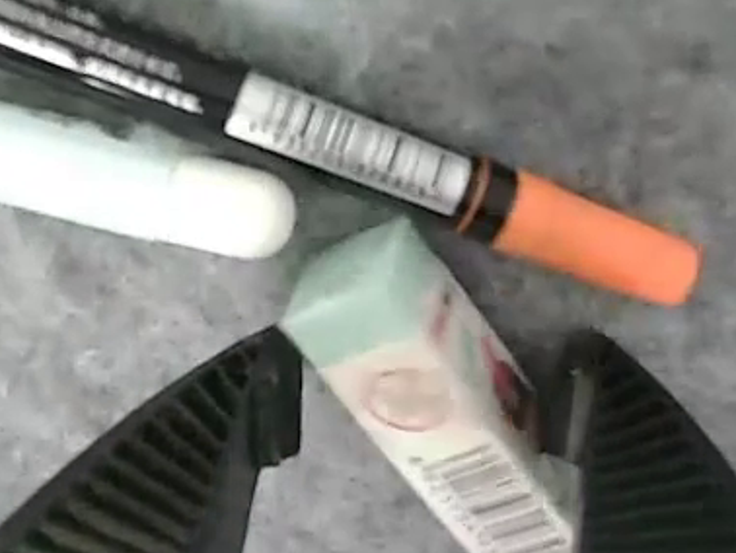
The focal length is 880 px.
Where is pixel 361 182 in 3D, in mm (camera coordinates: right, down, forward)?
(-1, -14, 127)

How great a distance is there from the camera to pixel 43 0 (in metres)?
0.115

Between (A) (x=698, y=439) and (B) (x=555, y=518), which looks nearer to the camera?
(A) (x=698, y=439)

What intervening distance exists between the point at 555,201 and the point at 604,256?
1.2cm

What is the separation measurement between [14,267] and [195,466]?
0.176 ft

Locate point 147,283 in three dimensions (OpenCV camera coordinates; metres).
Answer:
(-0.035, 0.001, 0.139)

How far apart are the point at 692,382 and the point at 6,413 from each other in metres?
0.118

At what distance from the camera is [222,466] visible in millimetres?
106

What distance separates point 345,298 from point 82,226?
0.147ft

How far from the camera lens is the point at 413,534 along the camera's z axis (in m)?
0.167

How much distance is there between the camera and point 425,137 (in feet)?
0.436

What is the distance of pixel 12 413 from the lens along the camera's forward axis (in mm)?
152

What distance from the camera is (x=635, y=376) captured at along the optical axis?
0.122m

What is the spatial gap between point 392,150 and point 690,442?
2.14 inches

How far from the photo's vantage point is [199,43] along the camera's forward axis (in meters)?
0.125

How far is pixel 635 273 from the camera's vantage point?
138mm

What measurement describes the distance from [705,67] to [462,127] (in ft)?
0.119

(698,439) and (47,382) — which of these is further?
(47,382)

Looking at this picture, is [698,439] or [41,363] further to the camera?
[41,363]

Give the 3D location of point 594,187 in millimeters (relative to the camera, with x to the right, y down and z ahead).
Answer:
(35, -14, 138)

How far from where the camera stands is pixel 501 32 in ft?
0.409
